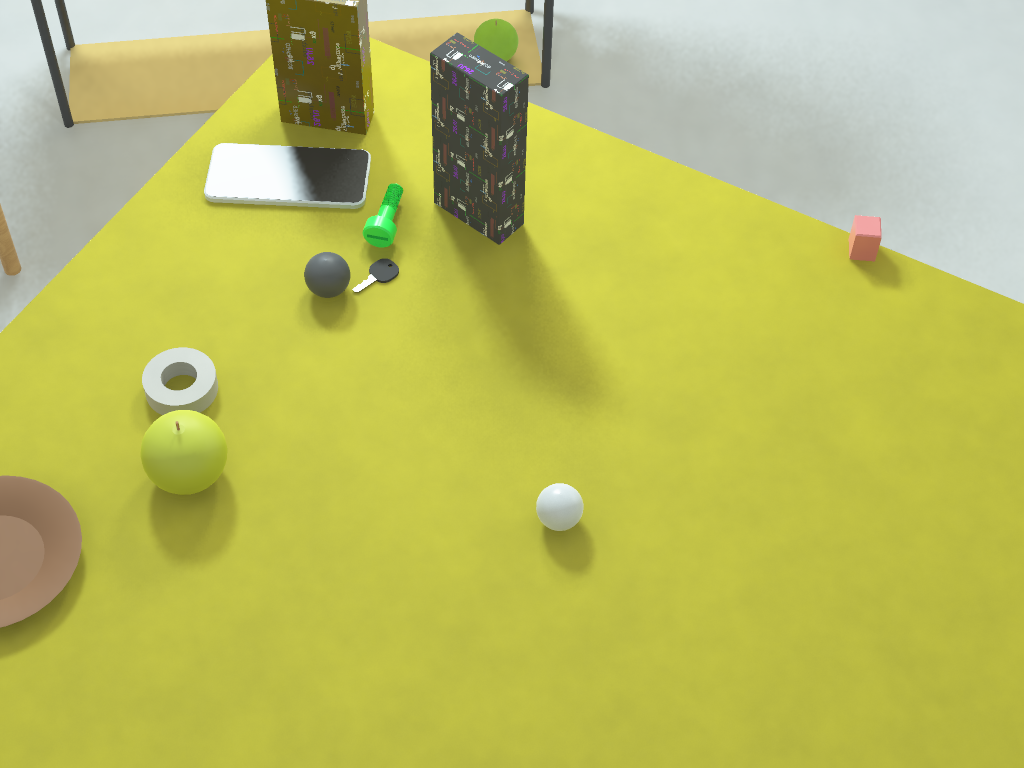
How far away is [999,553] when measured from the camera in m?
1.412

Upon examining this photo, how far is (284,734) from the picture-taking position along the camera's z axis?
130.1 cm

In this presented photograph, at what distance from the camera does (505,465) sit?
145.7 cm

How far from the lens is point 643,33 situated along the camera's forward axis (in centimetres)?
315.8

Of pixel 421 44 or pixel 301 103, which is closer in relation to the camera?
pixel 301 103

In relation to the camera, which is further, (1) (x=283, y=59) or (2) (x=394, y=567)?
(1) (x=283, y=59)

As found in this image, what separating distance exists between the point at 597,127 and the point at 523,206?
4.707ft

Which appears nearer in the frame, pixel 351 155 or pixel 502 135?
pixel 502 135

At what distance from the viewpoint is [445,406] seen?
4.903ft

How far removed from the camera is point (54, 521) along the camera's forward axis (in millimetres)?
1402

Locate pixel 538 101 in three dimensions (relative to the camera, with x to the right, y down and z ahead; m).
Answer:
(0.048, -0.513, 3.042)

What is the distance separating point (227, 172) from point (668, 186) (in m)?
0.436

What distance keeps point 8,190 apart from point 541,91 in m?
0.958

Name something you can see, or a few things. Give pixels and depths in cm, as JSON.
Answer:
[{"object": "box", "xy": [479, 137], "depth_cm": 151.8}, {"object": "ball", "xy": [559, 507], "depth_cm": 138.9}]

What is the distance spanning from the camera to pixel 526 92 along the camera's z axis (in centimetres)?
148.7

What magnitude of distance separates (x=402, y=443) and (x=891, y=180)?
5.588ft

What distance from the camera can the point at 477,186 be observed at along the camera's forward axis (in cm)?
157.1

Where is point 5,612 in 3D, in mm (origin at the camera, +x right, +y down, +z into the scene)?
(-407, 184, 1348)
